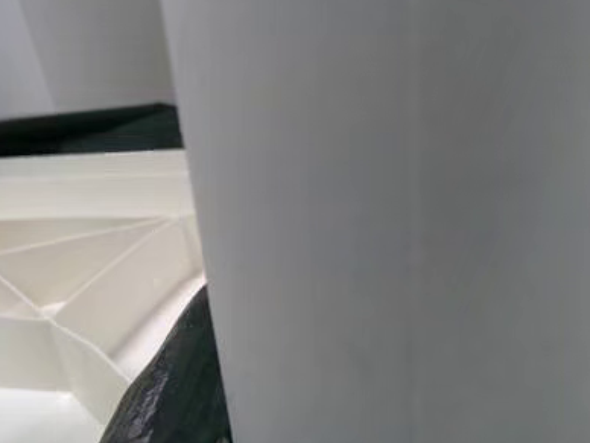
Prompt: What's the camera depth reading for pixel (318,411), in inches? Answer in JSON.
Response: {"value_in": 2.2}

Prompt: In this image, is pixel (458,189) over 1 inch away from the camera? Answer in JSON.
Response: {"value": true}

Prompt: Does pixel (507,20) sit beyond the 4 inches mark from the camera? Answer in JSON.
Response: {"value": false}

Prompt: Estimate the camera's range to pixel (470,207). (in inches) Answer in JSON.
Response: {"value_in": 2.0}

Prompt: What distance separates pixel (318,411) from pixel (473,44), in inches? Answer in JSON.
Response: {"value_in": 1.3}

Prompt: what is distance of pixel (569,52) to the camera
(in inches) Answer in JSON.
Response: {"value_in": 1.8}

Prompt: How far from the camera would you say pixel (473,44) is, in inches? Answer in JSON.
Response: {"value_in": 1.8}

Prompt: Quick check: how far is pixel (453,119) from pixel (470,207), in inches? Answer in JSON.
Response: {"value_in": 0.3}

